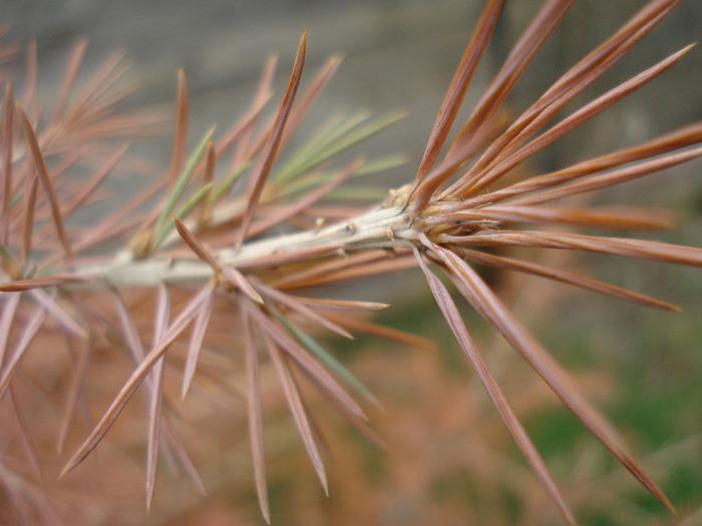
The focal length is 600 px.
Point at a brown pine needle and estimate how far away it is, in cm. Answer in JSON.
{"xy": [539, 360], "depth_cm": 4.7}
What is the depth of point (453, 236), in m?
0.057
